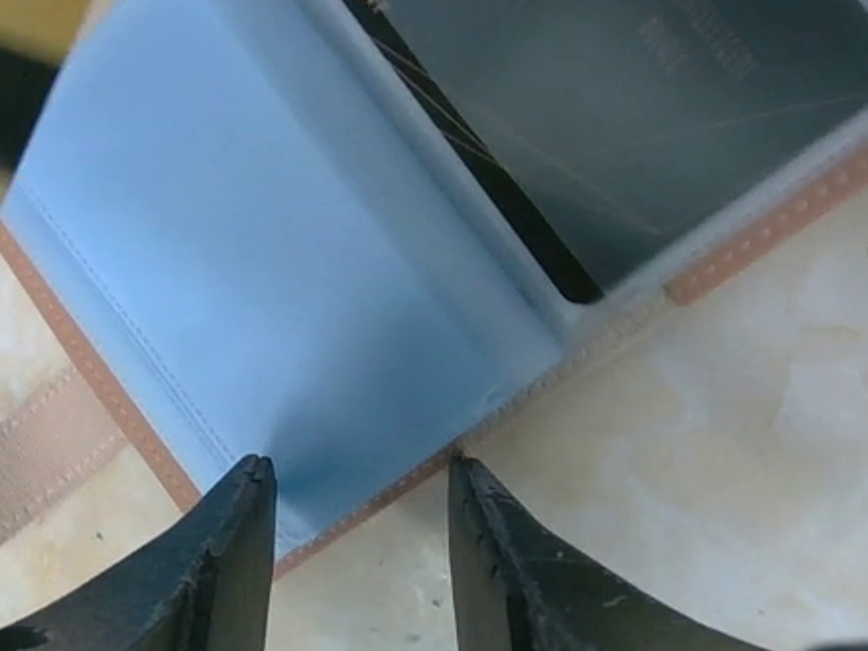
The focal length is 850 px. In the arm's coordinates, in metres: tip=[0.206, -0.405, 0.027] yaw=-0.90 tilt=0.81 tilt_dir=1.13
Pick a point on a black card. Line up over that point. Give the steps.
Black card: at (632, 44)
Going straight down, the gripper lands at: (360, 480)
Error right in the image ≈ 0.043 m
Error up in the image ≈ 0.070 m
Image right, in the arm's axes = (cos(yaw), sin(yaw)) = (cos(-0.90), sin(-0.90)) = (0.622, -0.783)
Image up, in the arm's axes = (-sin(yaw), cos(yaw)) = (0.783, 0.622)
Move = error right · image right + error up · image up = 0.043 · (0.622, -0.783) + 0.070 · (0.783, 0.622) = (0.082, 0.010) m
Target = tip + move = (0.206, -0.405) + (0.082, 0.010) = (0.288, -0.395) m
Distance to move = √(0.082² + 0.010²) = 0.083 m
Lined up already (within 0.02 m)? 0.083 ≥ 0.02, so no
